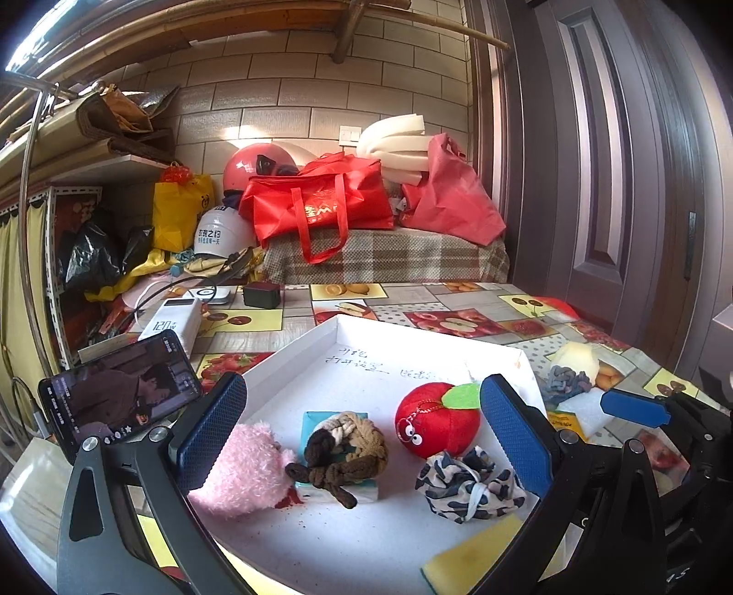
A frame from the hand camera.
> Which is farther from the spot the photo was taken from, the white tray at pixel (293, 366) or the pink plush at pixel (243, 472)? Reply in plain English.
Between the pink plush at pixel (243, 472) and the white tray at pixel (293, 366), the one that lies farther from the camera is the white tray.
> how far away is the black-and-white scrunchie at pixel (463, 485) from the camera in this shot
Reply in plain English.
The distance between the lens and the black-and-white scrunchie at pixel (463, 485) is 0.131 m.
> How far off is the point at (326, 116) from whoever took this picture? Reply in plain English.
The point at (326, 116) sits 0.924 m from the camera.
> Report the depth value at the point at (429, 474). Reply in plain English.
The range from the camera to the point at (429, 474) is 0.149 m.
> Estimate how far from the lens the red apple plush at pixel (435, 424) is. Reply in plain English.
The distance from the camera to the red apple plush at pixel (435, 424) is 0.181 m.
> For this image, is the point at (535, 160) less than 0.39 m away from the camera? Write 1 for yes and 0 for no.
0
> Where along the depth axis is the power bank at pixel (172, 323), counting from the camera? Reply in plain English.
The distance between the lens and the power bank at pixel (172, 323) is 0.310 m.
